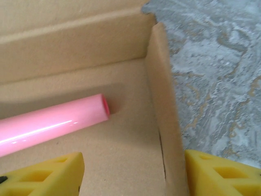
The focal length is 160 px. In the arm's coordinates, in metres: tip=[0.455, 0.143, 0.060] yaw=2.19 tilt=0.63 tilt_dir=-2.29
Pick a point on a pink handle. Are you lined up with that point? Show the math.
Pink handle: at (49, 124)
Going straight down, the gripper lands at: (141, 148)
Error right in the image ≈ -0.064 m
Error up in the image ≈ 0.021 m
Image right, in the arm's axes = (cos(yaw), sin(yaw)) = (cos(2.19), sin(2.19)) = (-0.580, 0.814)
Image up, in the arm's axes = (-sin(yaw), cos(yaw)) = (-0.814, -0.580)
Move = error right * image right + error up * image up = -0.064 * (-0.580, 0.814) + 0.021 * (-0.814, -0.580) = (0.020, -0.064) m
Goal = tip + move = (0.455, 0.143) + (0.020, -0.064) = (0.475, 0.079) m
Length of the move = sqrt(0.020^2 + (-0.064)^2) = 0.067 m
Lined up (within 0.02 m)? 0.067 >= 0.02, so no
